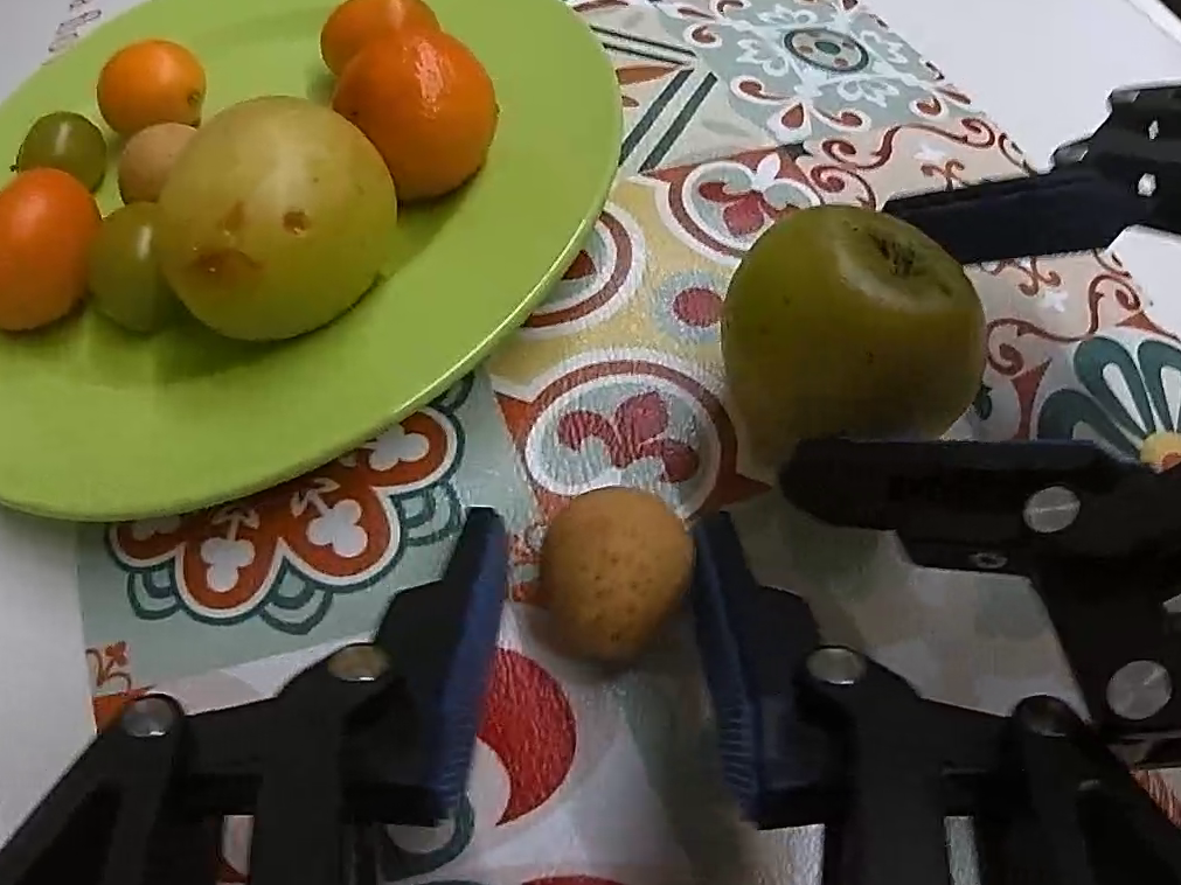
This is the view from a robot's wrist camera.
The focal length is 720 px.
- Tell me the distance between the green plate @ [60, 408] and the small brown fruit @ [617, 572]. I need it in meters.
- 0.122 meters
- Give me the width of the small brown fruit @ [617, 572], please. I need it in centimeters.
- 2.4 centimeters
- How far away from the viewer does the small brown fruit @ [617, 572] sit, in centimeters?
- 10.5 centimeters
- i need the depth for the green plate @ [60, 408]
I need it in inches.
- 4.8 inches
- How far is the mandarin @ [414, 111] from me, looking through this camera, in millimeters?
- 146 millimeters
